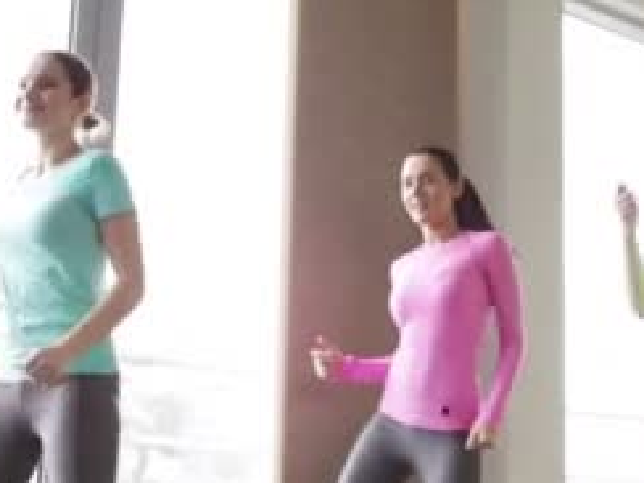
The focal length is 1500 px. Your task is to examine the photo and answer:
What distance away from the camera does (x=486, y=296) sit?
3024 mm

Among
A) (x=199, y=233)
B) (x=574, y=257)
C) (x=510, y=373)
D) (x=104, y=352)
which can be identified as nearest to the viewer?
(x=104, y=352)

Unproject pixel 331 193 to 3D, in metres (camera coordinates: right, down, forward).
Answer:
(0.02, -0.11, 3.48)

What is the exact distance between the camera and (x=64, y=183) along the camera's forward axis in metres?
2.49

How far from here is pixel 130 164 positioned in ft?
11.4

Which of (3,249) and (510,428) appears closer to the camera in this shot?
(3,249)

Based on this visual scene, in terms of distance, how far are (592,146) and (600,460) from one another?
106 centimetres

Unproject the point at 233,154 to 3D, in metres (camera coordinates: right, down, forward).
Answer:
(-0.22, -0.22, 3.77)

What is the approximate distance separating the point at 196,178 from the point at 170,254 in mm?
229

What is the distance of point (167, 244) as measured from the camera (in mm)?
3534

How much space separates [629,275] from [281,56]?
47.6 inches

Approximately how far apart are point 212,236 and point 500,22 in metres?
0.92

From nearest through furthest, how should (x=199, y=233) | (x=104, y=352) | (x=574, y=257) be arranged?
(x=104, y=352) < (x=199, y=233) < (x=574, y=257)

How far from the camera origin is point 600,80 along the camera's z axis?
4796mm

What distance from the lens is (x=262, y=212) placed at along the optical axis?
3.69 m

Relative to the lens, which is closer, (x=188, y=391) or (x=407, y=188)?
(x=407, y=188)

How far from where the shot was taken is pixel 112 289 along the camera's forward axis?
2.39 metres

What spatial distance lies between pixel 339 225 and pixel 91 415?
125 cm

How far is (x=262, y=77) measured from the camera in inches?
150

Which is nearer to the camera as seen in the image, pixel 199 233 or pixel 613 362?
pixel 199 233

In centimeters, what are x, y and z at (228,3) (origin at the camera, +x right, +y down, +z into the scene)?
(-24, -61, 387)

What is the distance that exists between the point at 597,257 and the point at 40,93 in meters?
2.46

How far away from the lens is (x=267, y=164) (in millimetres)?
3612
